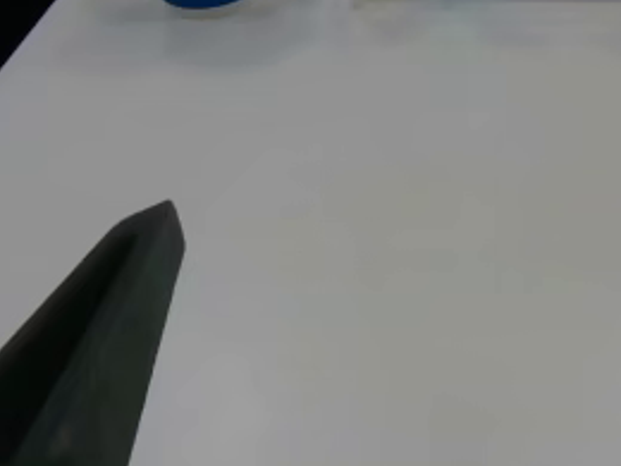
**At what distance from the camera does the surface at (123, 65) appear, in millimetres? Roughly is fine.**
approximately 463 mm

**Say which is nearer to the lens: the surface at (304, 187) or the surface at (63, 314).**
the surface at (63, 314)

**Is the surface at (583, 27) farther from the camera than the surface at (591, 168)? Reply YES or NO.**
YES

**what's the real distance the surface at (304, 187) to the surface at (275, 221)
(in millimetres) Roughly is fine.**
approximately 26 mm

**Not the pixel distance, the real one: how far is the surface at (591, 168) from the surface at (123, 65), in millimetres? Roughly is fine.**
approximately 269 mm

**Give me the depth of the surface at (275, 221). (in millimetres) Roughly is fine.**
approximately 348 mm

